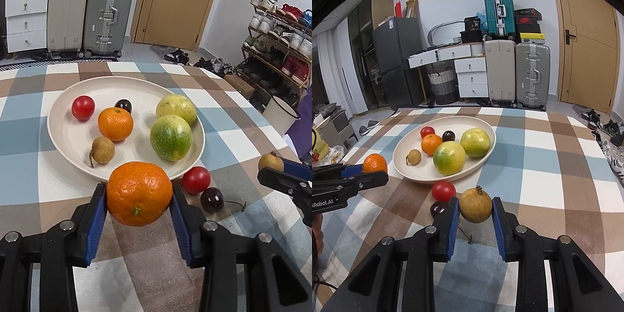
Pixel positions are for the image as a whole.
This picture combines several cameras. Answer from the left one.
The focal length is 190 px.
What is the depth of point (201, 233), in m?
0.077
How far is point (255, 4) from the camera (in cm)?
110.2
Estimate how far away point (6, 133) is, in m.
0.206
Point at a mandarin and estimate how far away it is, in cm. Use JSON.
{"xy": [139, 194], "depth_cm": 9.9}
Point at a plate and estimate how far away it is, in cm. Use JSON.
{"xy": [63, 138], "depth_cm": 21.1}
